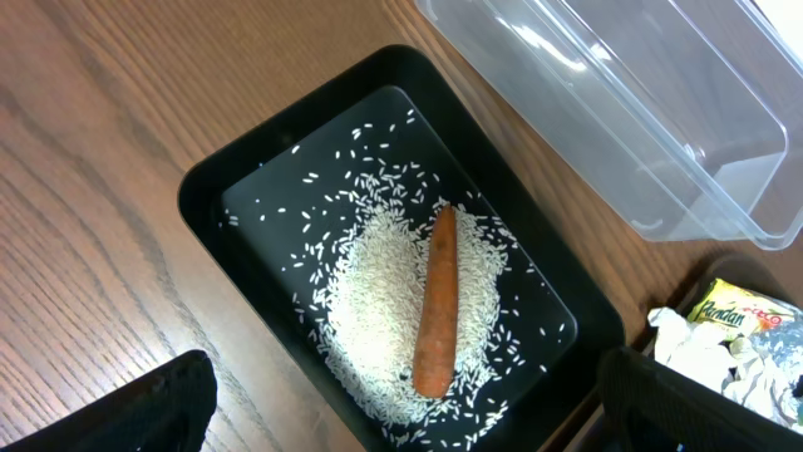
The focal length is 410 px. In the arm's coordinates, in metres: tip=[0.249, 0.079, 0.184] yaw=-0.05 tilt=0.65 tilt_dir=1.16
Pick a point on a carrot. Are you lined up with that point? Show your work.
Carrot: at (436, 343)
Going straight down, the gripper lands at: (331, 315)
Gap right in the picture ≈ 0.065 m
Gap up in the picture ≈ -0.017 m
Picture right, in the arm's axes = (cos(yaw), sin(yaw)) = (cos(-0.05), sin(-0.05)) = (0.999, -0.050)
Picture up, in the arm's axes = (-sin(yaw), cos(yaw)) = (0.050, 0.999)
Move = gap right × picture right + gap up × picture up = 0.065 × (0.999, -0.050) + (-0.017) × (0.050, 0.999) = (0.064, -0.020) m
New position = tip + move = (0.249, 0.079) + (0.064, -0.020) = (0.313, 0.059) m
Distance to move = √(0.064² + (-0.020)²) = 0.067 m
Lined up (within 0.02 m)? 0.067 ≥ 0.02, so no
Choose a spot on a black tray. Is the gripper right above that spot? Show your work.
Black tray: at (394, 83)
Going straight down, the gripper lands at: (331, 315)
Gap right in the picture ≈ 0.041 m
Gap up in the picture ≈ 0.169 m
Picture right, in the arm's axes = (cos(yaw), sin(yaw)) = (cos(-0.05), sin(-0.05)) = (0.999, -0.050)
Picture up, in the arm's axes = (-sin(yaw), cos(yaw)) = (0.050, 0.999)
Move = gap right × picture right + gap up × picture up = 0.041 × (0.999, -0.050) + 0.169 × (0.050, 0.999) = (0.049, 0.167) m
New position = tip + move = (0.249, 0.079) + (0.049, 0.167) = (0.298, 0.246) m
Distance to move = √(0.049² + 0.167²) = 0.174 m
Lined up (within 0.02 m)? 0.174 ≥ 0.02, so no
